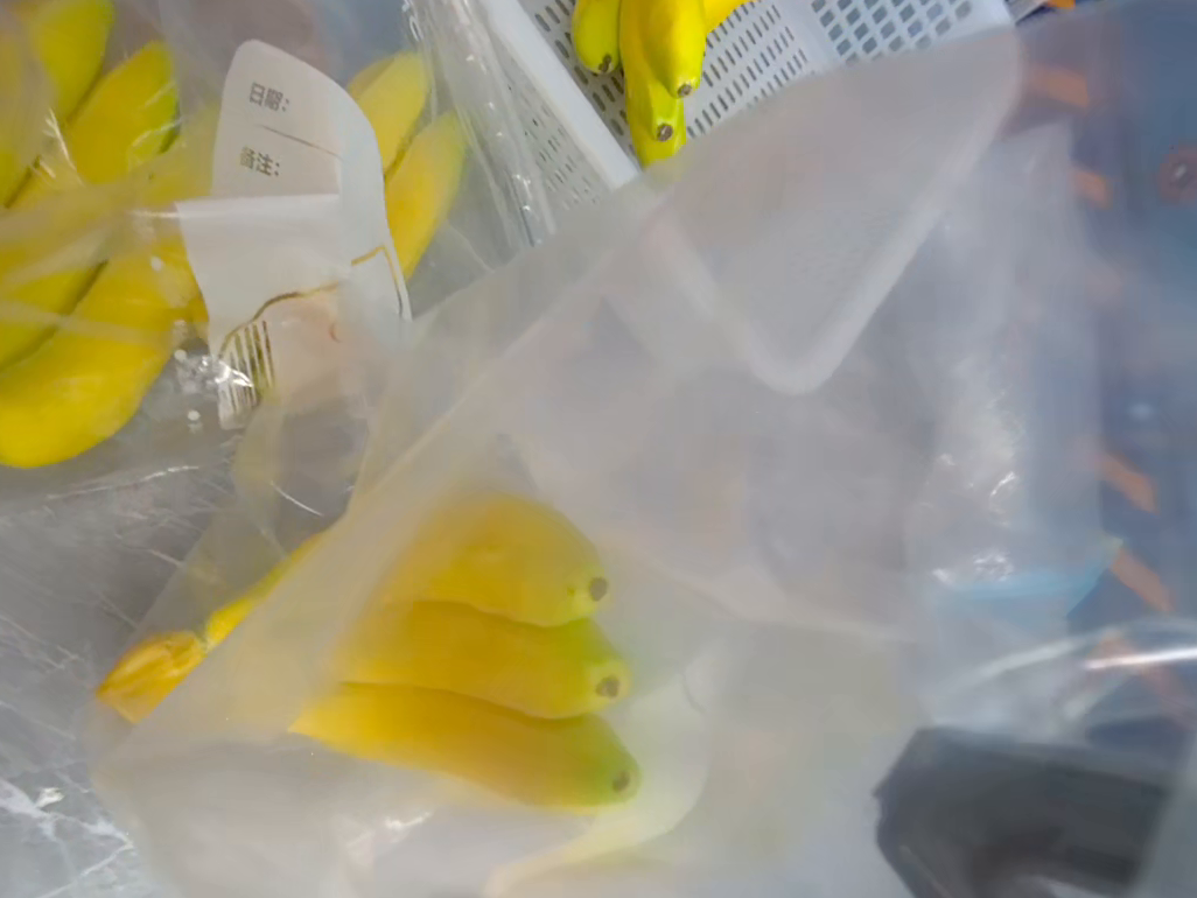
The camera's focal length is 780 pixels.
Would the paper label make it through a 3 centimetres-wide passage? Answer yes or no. No.
